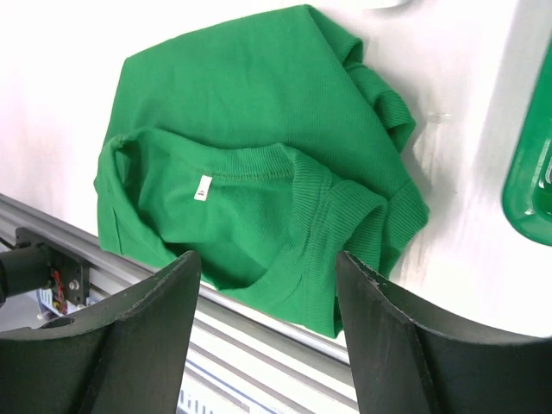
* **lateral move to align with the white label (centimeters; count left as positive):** 4.9
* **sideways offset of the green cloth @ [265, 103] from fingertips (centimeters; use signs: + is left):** 0.3
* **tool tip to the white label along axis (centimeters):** 8.4
